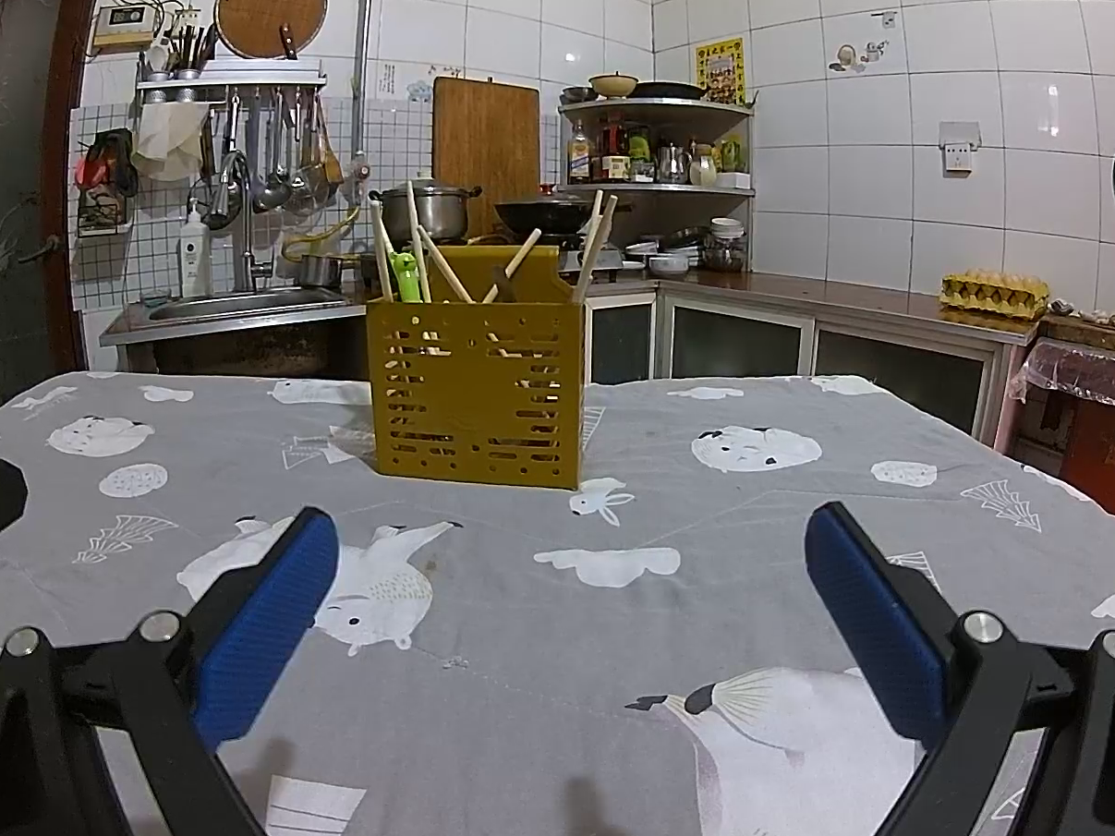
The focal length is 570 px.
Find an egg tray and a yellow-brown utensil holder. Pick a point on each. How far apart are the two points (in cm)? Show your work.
Egg tray: pixel (979, 290), depth ~ 122.6 cm
Yellow-brown utensil holder: pixel (476, 390), depth ~ 39.0 cm
Offset in the image plane ~ 117.1 cm
Depth offset = 122.6 - 39.0 = 83.6 cm
Distance = sqrt(offset in the image plane**2 + depth offset**2) = sqrt(117.1**2 + 83.6**2) = 143.9 cm
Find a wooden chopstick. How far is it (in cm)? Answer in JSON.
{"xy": [507, 278], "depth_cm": 44.6}
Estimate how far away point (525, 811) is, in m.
0.143
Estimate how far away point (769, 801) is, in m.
0.140
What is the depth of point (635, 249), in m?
2.221
